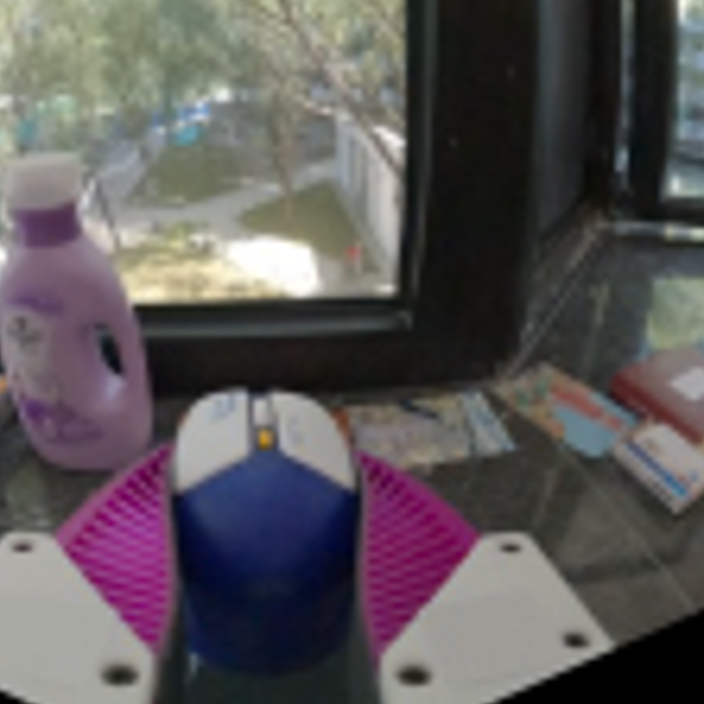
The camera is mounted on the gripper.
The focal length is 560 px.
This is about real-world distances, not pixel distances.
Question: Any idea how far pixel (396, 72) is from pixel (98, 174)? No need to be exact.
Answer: Straight line: 31 cm.

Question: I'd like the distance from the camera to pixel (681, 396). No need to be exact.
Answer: The camera is 52 cm from pixel (681, 396).

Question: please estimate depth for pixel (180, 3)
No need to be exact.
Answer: Maybe 41 cm.

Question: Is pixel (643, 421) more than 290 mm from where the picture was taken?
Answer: yes

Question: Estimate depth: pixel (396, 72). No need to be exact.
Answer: About 48 cm from the camera.

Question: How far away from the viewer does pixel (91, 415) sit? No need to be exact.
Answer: The depth is 42 cm.

